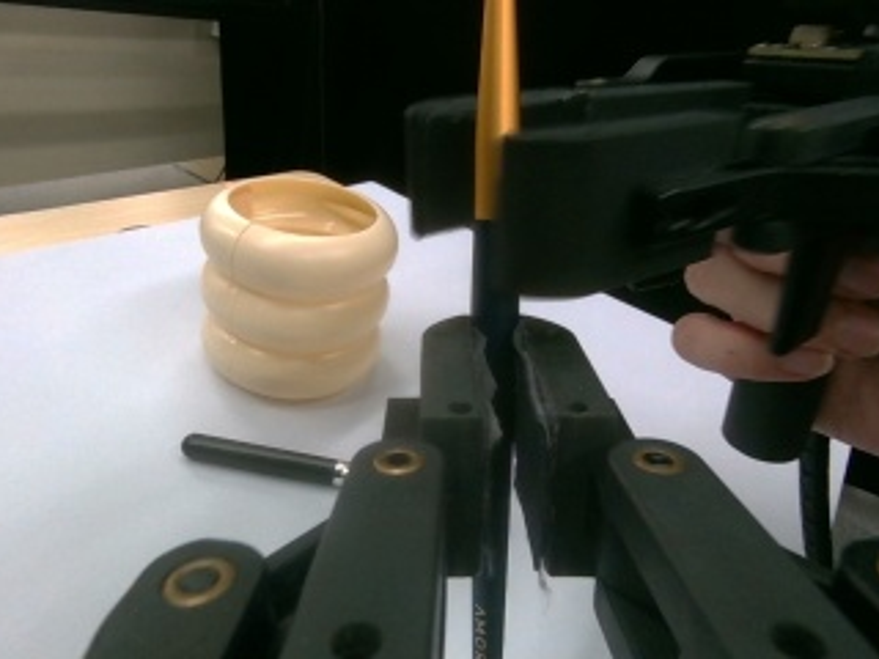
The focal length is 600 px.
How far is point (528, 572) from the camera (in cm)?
26.7
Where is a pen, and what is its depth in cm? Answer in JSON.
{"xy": [221, 451], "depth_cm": 28.0}
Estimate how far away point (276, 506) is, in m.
0.271
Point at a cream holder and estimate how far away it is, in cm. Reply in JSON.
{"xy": [267, 248], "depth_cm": 28.0}
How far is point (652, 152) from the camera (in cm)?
8.6
